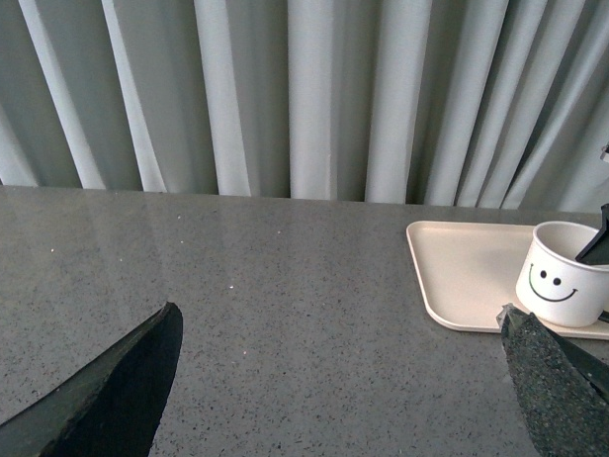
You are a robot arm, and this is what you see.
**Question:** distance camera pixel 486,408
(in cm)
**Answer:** 34.3 cm

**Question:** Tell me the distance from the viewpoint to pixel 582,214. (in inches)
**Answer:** 26.2 in

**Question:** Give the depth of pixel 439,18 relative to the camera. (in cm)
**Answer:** 55.2 cm

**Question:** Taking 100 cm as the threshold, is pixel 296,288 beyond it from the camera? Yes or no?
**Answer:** No

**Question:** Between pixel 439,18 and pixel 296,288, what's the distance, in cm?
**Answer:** 42.3 cm

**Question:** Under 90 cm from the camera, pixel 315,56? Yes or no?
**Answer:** Yes

